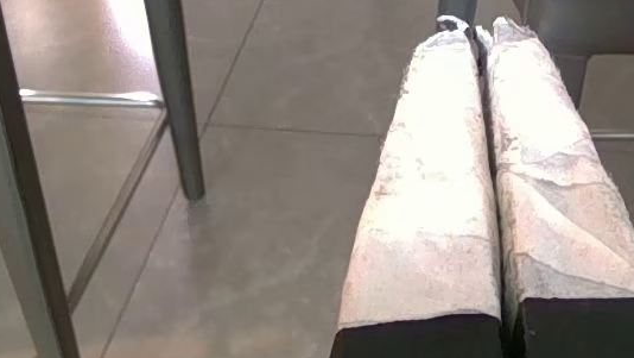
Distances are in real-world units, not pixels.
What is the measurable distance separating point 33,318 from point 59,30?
997mm

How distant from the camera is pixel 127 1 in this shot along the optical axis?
170.1 centimetres

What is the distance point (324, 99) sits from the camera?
1.392 m

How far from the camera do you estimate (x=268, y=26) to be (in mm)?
1613

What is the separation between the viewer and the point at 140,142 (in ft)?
4.268

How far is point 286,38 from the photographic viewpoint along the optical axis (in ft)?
5.174

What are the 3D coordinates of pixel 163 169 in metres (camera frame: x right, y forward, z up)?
(-0.236, 1.250, 0.018)

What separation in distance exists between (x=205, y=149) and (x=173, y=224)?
0.180 meters

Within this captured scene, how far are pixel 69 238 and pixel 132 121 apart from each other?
28.7cm

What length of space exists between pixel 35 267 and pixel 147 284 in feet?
1.216

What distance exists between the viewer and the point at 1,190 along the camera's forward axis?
25.26 inches

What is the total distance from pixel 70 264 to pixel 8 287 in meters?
0.077

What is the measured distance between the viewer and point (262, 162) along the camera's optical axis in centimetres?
125.2

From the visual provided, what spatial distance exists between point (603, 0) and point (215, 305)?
695 mm

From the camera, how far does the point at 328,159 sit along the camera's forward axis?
1.255m

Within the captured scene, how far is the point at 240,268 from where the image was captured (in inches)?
42.34

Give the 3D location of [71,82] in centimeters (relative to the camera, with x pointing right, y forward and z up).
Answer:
(-43.9, 144.5, 17.8)

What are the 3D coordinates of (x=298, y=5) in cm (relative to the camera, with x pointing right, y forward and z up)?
(-3.7, 169.4, 38.6)
